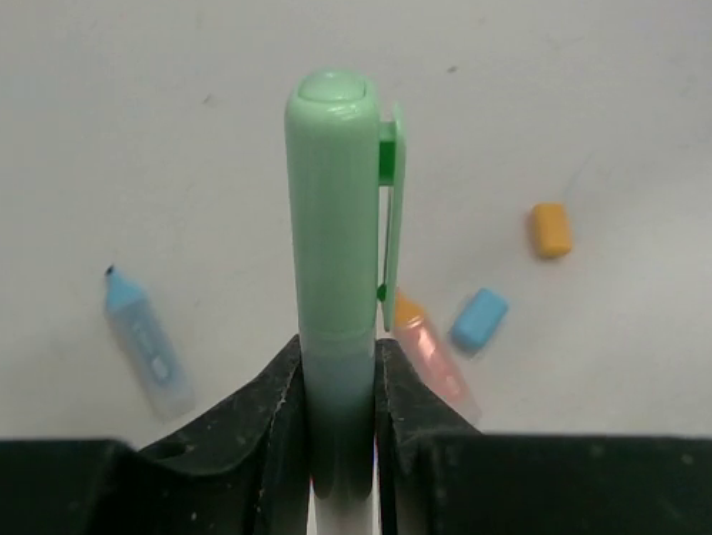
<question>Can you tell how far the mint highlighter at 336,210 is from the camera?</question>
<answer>Roughly 86 millimeters from the viewpoint.</answer>
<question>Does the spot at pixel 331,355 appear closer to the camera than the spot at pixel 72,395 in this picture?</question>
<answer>Yes</answer>
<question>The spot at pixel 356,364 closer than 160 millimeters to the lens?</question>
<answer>Yes</answer>
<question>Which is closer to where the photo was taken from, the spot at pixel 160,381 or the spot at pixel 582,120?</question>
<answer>The spot at pixel 160,381 is in front.</answer>
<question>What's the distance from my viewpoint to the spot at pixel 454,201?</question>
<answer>Depth: 427 millimeters.</answer>
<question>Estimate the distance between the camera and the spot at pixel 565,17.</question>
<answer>I'd say 538 millimeters.</answer>
